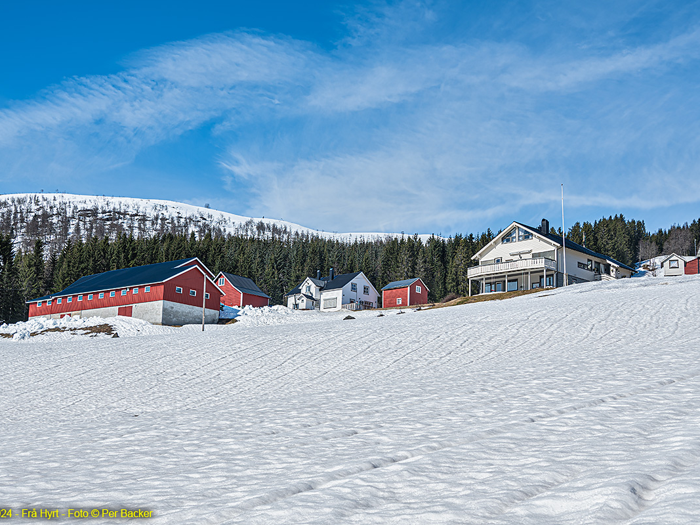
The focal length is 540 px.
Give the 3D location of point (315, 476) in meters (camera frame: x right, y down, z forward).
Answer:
(-0.48, 2.92, 7.42)

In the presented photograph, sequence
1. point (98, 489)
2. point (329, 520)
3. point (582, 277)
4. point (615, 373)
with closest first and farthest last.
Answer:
1. point (329, 520)
2. point (98, 489)
3. point (615, 373)
4. point (582, 277)

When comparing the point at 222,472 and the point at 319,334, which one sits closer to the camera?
the point at 222,472

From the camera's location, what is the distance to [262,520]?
578 cm

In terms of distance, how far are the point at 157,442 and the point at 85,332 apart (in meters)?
35.7

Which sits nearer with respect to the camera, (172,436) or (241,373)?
(172,436)

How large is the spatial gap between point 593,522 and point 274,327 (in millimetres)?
31838

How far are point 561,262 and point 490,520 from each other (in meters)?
56.8

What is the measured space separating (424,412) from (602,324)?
1933cm

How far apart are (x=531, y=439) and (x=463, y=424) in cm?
178

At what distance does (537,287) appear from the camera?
58.7m

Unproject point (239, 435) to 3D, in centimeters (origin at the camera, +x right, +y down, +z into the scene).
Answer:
(-220, 345, 1082)

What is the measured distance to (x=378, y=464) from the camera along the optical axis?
7.85 meters

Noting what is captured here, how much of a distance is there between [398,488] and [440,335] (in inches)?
833

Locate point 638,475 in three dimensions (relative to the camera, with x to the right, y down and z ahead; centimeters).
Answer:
(334, 247, 633)

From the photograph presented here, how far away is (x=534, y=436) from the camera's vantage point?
9.14m

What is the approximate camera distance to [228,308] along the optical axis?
6431cm

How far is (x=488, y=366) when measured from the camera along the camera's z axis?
19341 millimetres

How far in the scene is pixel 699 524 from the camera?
4.82 m

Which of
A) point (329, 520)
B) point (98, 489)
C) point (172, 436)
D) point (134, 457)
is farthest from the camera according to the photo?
point (172, 436)

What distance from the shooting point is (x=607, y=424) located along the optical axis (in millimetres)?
9674

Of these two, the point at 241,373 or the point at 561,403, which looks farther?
the point at 241,373

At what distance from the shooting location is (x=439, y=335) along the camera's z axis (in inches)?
1081
